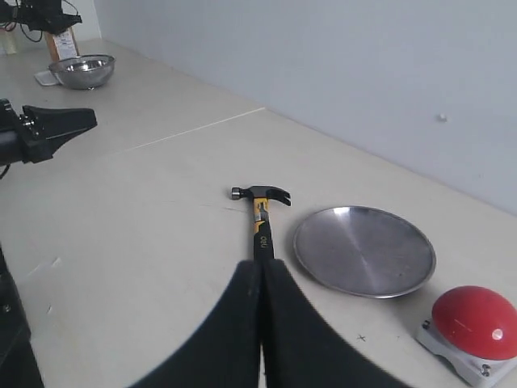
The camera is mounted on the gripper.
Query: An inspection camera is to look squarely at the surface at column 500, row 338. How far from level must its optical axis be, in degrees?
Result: 50 degrees.
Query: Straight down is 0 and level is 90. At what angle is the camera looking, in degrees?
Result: 57 degrees.
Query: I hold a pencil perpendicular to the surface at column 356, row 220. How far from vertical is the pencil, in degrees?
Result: 13 degrees.
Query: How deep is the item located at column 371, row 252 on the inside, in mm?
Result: 16 millimetres.
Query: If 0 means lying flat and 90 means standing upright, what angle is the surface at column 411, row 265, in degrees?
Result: 19 degrees.
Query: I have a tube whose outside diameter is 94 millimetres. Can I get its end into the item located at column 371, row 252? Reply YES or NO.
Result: YES.
